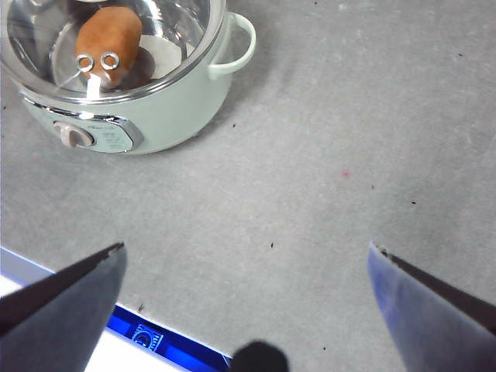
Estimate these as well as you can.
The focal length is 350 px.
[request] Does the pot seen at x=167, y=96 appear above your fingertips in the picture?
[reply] Yes.
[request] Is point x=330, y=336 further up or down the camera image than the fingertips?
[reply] Down.
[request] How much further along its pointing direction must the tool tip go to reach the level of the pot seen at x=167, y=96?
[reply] Approx. 233 mm.
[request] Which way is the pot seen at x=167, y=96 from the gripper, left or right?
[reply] Left.
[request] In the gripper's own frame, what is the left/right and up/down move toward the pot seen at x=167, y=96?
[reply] Left 83 mm; up 30 mm.
